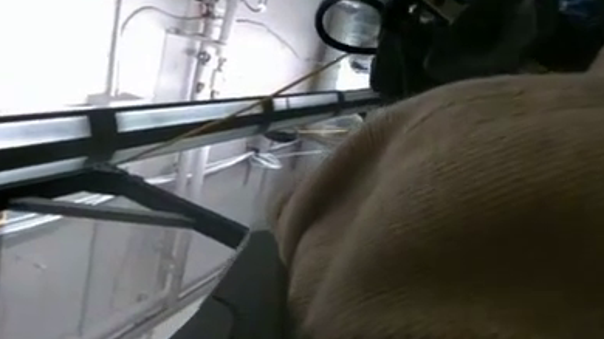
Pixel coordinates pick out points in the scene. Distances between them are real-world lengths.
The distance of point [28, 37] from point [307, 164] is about 3.62 m.
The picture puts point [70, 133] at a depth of 1.51 m.
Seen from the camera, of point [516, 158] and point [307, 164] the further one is point [307, 164].
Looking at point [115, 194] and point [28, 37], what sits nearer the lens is point [115, 194].
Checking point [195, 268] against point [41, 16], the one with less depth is point [41, 16].
